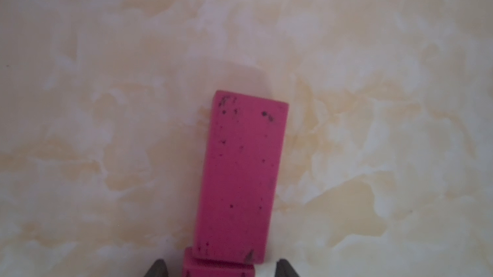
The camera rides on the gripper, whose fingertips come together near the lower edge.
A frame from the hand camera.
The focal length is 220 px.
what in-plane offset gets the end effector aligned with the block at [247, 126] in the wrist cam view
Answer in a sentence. It needs 0.9 cm to the right and 5.7 cm up.
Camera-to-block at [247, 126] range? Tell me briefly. 8.0 cm.
